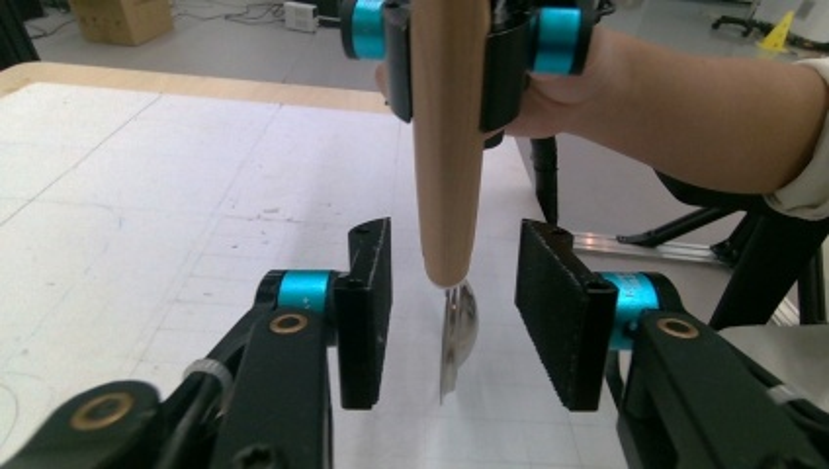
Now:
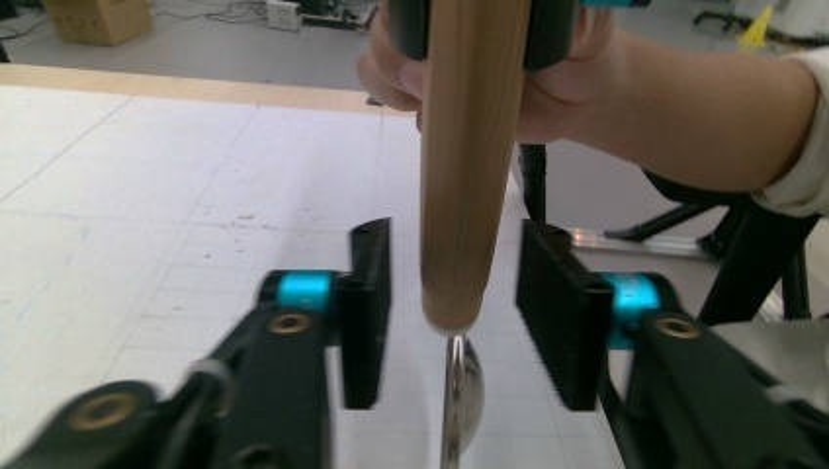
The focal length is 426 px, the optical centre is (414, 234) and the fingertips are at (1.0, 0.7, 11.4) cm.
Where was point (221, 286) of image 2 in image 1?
[249, 274]
